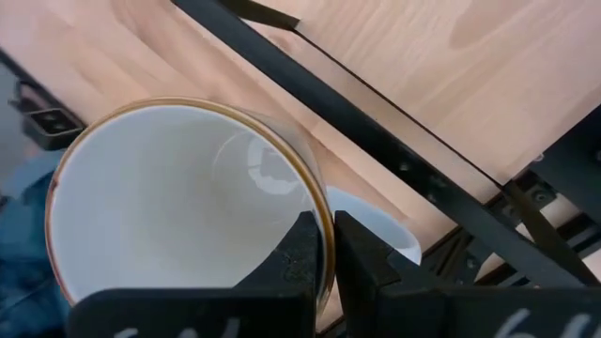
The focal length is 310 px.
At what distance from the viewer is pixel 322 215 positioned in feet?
0.295

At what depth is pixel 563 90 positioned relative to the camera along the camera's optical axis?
0.190m

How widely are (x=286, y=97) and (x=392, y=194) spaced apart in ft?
0.457

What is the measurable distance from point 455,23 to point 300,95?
15.4 cm

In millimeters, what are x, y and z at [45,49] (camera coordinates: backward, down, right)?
(-384, -156, -323)

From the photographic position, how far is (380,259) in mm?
70

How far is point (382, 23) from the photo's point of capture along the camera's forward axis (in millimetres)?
213

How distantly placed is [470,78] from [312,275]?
0.657ft

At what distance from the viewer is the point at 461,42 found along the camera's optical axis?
201 millimetres

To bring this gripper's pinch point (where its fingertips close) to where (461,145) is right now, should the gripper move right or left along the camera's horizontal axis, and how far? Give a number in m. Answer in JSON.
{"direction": "right", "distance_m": 0.108}

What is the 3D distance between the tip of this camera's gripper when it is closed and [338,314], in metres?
0.291

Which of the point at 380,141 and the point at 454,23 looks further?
the point at 454,23

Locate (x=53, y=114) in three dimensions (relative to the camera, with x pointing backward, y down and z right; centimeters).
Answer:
(-38.0, -7.3, -31.0)

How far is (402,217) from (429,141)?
0.265 ft

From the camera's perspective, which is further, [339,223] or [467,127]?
[467,127]

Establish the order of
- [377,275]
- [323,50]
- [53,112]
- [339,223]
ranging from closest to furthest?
[377,275] → [339,223] → [323,50] → [53,112]

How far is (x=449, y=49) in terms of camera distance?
0.204 m

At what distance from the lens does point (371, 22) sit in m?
0.215

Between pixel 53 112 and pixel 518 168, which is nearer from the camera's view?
pixel 518 168

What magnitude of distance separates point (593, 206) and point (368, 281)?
24.7cm

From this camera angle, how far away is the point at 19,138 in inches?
16.73

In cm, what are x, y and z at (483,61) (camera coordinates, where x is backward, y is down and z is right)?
(-20.0, -7.3, 12.2)

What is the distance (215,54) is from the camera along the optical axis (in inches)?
12.15

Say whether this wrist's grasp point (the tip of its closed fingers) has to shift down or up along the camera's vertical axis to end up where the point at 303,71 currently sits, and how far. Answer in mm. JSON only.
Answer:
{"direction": "up", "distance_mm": 53}

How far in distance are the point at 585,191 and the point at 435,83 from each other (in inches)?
5.25

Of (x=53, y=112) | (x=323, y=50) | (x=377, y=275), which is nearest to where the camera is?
(x=377, y=275)

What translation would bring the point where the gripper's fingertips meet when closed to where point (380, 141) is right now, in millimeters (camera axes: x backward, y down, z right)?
(5, -29, 18)
